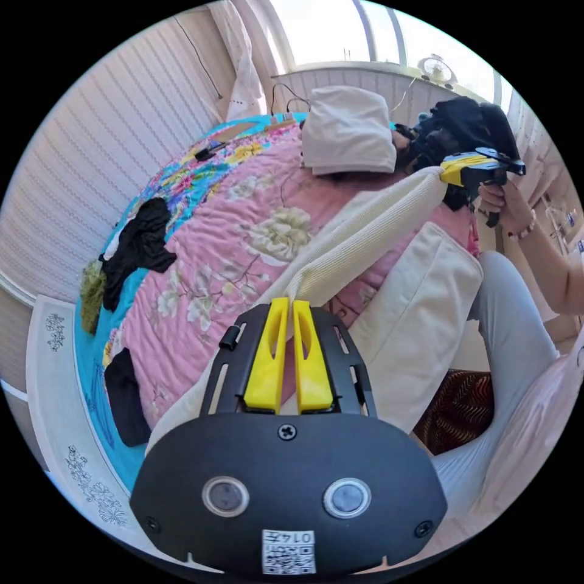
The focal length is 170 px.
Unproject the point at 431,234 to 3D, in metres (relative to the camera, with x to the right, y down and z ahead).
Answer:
(0.301, -0.140, 0.288)

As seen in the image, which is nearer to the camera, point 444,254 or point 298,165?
point 444,254

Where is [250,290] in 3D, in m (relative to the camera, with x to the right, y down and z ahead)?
(-0.102, -0.017, 0.380)

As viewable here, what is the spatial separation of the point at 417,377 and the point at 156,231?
99.3cm

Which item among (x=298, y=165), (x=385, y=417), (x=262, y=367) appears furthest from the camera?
(x=298, y=165)

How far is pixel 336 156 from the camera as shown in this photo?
0.347 meters

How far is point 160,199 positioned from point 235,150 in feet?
1.581

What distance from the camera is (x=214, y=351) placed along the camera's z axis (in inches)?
13.62

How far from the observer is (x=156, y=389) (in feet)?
1.105

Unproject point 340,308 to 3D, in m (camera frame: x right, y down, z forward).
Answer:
(0.088, 0.020, 0.323)

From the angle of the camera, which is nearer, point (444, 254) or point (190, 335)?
point (444, 254)

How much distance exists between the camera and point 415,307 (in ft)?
0.882

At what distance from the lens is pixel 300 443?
42 mm

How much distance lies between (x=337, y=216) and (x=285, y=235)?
5.35 inches

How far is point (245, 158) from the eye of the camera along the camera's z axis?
2.005 ft

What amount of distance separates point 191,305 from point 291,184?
0.462 m

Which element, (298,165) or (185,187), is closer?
(298,165)

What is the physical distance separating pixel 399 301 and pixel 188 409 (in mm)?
463

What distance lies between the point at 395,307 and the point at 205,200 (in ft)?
2.424

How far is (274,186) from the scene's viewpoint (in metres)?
0.473

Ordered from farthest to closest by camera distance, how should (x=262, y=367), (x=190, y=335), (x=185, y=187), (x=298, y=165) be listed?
1. (x=185, y=187)
2. (x=298, y=165)
3. (x=190, y=335)
4. (x=262, y=367)

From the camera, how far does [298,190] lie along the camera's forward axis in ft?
1.481

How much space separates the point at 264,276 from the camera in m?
0.385
